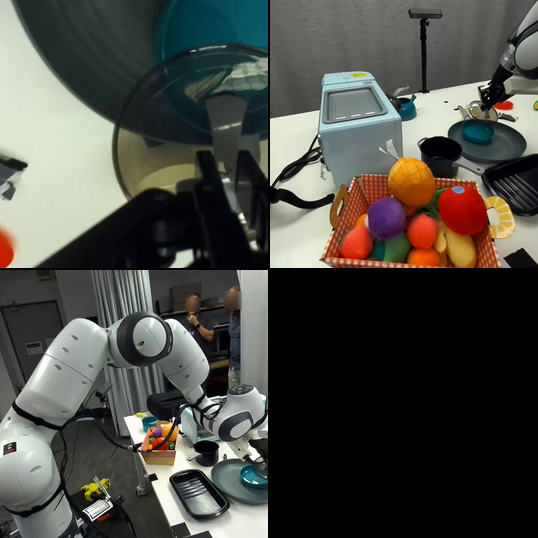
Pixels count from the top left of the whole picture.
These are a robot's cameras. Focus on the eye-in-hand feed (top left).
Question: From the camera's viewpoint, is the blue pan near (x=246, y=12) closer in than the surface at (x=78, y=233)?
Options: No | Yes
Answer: Yes

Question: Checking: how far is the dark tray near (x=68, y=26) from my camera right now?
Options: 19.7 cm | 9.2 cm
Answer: 19.7 cm

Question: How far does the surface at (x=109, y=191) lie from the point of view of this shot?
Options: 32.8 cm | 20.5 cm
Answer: 32.8 cm

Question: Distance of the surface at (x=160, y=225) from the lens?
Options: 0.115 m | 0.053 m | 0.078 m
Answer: 0.115 m

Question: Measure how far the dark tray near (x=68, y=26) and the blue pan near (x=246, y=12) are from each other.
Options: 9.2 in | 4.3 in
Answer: 4.3 in

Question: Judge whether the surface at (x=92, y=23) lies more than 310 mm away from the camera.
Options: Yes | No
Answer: No

